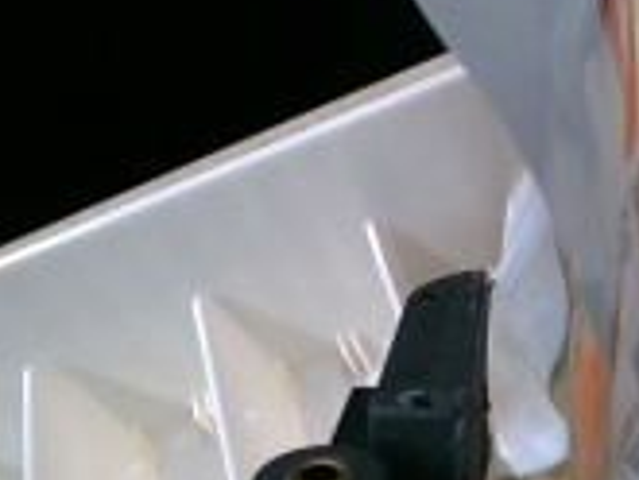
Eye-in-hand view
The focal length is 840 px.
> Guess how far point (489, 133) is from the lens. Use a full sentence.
In this image, the depth of point (489, 133) is roughly 0.237 meters.
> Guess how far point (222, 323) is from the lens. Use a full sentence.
In this image, the depth of point (222, 323) is roughly 0.250 meters.
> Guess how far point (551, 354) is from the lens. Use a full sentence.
In this image, the depth of point (551, 354) is roughly 0.176 meters.
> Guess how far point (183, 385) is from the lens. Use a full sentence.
In this image, the depth of point (183, 385) is roughly 0.276 meters.
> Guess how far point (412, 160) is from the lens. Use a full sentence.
In this image, the depth of point (412, 160) is roughly 0.238 meters.
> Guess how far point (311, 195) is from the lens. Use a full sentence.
In this image, the depth of point (311, 195) is roughly 0.240 meters.
